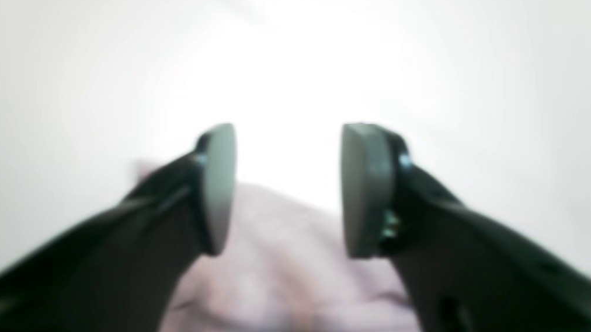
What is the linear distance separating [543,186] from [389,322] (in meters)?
0.189

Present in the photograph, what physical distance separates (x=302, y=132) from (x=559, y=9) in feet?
1.083

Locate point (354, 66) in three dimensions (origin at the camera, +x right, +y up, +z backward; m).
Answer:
(0.054, 0.092, -0.292)

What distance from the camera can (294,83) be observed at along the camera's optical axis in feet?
0.917

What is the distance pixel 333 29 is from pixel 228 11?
0.100 m

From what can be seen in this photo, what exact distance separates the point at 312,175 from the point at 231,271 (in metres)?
0.095

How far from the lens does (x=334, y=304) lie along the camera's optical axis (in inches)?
9.21

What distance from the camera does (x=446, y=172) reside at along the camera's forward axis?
277mm

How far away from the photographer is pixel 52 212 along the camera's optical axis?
0.740 feet

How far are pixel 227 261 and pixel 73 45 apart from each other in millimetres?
220

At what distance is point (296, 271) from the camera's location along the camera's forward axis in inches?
9.32

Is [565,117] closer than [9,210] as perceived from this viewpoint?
No

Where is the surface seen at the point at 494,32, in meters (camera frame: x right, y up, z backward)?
(0.205, 0.138, -0.325)

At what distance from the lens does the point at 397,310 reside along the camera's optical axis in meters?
0.238

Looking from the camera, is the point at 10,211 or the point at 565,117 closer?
the point at 10,211

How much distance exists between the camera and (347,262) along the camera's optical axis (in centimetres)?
24.4

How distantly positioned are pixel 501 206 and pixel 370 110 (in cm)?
14.0

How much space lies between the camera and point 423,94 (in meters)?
0.294

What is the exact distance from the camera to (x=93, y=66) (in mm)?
259

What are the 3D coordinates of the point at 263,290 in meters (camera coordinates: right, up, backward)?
(-0.023, -0.090, -0.230)

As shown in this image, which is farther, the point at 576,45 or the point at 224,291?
the point at 576,45
